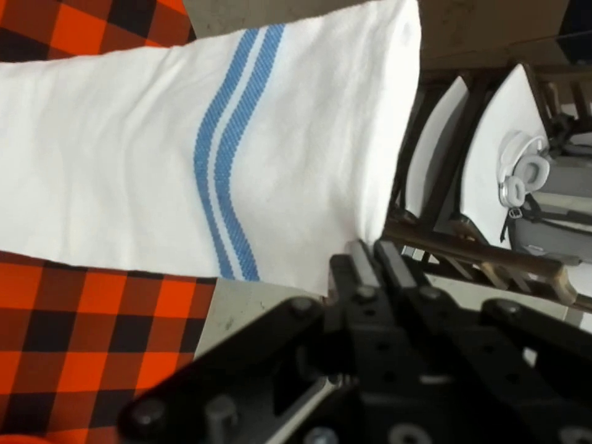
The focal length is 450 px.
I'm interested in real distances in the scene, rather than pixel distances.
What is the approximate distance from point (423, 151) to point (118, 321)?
0.874 metres

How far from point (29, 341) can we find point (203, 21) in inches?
36.62

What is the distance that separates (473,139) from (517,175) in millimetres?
220

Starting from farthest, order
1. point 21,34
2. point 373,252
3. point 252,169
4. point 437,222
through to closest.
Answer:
point 437,222 → point 21,34 → point 252,169 → point 373,252

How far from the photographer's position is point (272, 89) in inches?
7.23

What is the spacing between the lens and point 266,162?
0.183 meters

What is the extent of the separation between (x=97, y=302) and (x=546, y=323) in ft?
1.369

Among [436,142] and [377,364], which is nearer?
[377,364]

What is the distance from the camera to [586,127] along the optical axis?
4.318 ft

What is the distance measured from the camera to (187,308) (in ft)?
1.630

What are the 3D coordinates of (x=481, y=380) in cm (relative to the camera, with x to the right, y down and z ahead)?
(3.7, 3.1, 9.0)

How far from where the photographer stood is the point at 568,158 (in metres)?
1.243

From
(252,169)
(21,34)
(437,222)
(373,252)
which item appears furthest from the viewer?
(437,222)

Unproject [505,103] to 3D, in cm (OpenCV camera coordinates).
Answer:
(51.1, -28.8, 111.5)

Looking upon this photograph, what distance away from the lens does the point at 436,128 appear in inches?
44.53

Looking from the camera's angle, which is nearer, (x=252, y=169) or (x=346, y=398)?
(x=346, y=398)

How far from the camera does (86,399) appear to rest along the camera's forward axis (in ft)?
1.452

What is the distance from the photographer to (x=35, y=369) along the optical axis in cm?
41.4

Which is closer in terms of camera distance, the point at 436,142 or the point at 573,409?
the point at 573,409

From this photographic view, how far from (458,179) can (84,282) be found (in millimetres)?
886

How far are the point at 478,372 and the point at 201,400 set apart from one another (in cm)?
5.6

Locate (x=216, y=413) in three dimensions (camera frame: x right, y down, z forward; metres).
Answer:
(-0.015, 0.036, 0.086)

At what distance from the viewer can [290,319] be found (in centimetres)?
11.4
